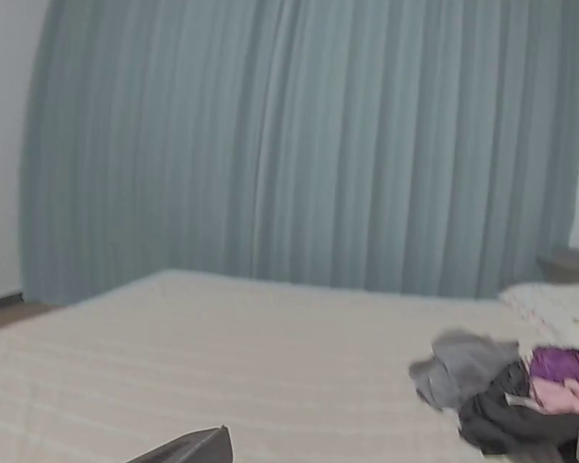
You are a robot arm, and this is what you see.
**Distance from camera to the spot at pixel x=361, y=307: does it exceed 9 ft? Reply YES or NO.**
NO

**how far is it the spot at pixel x=413, y=405 to the spot at pixel x=361, y=307
Measure in feet. A rough figure will do. Just the number.**
2

**What's farther from the viewpoint: the spot at pixel x=111, y=140 or the spot at pixel x=419, y=151?**
spot at pixel x=111, y=140

**Distance between the spot at pixel x=111, y=140 and the spot at pixel x=419, y=151 please
Measure in feet. A rough figure will do. Just the number.**
6

**From this vantage point, how far off is the spot at pixel x=175, y=7? Measure in feet. A rough figure will do. Just the number.**
7

**Quick sanity check: the spot at pixel x=465, y=267 more than 8 ft out from the camera? Reply YES or NO.**
NO

